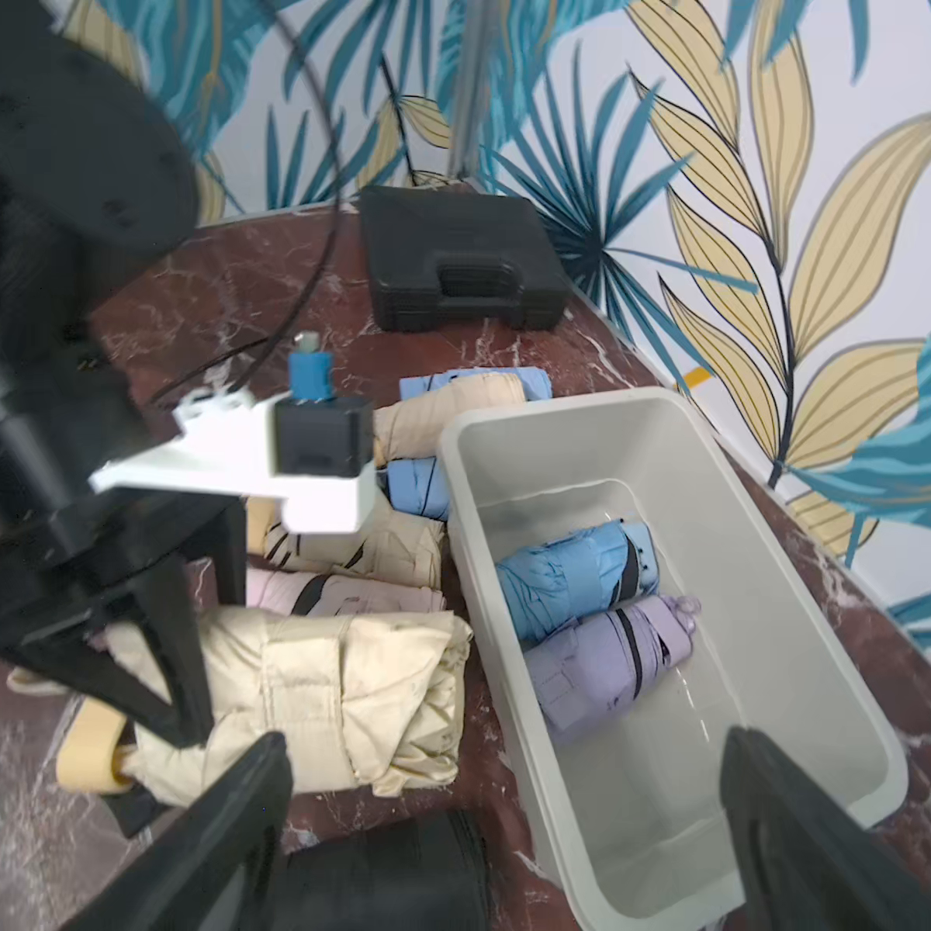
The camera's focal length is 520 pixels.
[request] Which way should I jog the tool to line it up with the off-white rectangular plastic storage box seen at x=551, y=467, left or right? Answer in a sentence.
[reply] The off-white rectangular plastic storage box is positioned to the gripper's right.
[request] How far must the end effector move forward until its tips are level with the off-white rectangular plastic storage box in inches? Answer in a sentence.
[reply] For the fingertips to be even with the off-white rectangular plastic storage box, the arm must advance 13.1 in.
